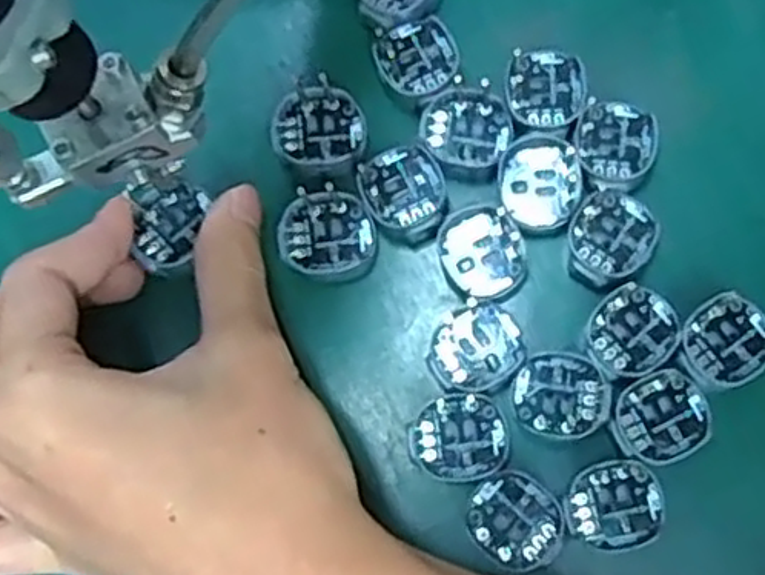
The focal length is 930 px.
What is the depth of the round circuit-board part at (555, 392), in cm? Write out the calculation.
Opposite edges: (511, 397), (611, 397)
Physical size: about 2.9 cm
Size in pixels = 611 - 511 = 100 px
Distance = focal length * physical size / size in pixels = 930 * 2.9 / 100 = 27.0 cm
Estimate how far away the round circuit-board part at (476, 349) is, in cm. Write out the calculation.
Opposite edges: (427, 351), (526, 351)
Physical size: about 2.9 cm
Size in pixels = 526 - 427 = 99 px
Distance = focal length * physical size / size in pixels = 930 * 2.9 / 99 = 27.2 cm
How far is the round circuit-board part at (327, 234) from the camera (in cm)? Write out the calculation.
Opposite edges: (275, 234), (377, 235)
Physical size: about 3.1 cm
Size in pixels = sqrt((377 - 275)^2 + (235 - 234)^2) = 102 px
Distance = focal length * physical size / size in pixels = 930 * 3.1 / 102 = 28.3 cm
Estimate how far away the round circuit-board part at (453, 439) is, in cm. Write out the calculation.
Opposite edges: (408, 439), (509, 439)
Physical size: about 2.9 cm
Size in pixels = 509 - 408 = 101 px
Distance = focal length * physical size / size in pixels = 930 * 2.9 / 101 = 26.7 cm
